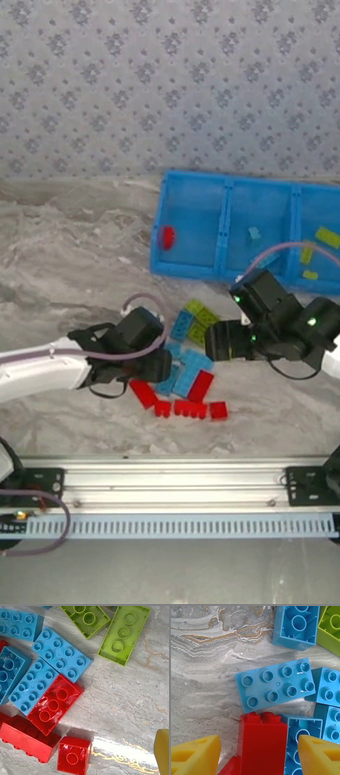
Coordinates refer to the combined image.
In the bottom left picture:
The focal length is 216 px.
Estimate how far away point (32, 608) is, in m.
0.262
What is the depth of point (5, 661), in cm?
24.8
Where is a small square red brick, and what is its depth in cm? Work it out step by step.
Location: (73, 756)
Opposite edges: (58, 753), (88, 758)
Apparent size = sqrt((88 - 58)^2 + (758 - 753)^2) = 30 px
Physical size: about 3.3 cm
Distance from the camera = focal length * physical size / apparent size = 216 * 3.3 / 30 = 23.8 cm
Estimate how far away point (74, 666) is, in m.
0.230
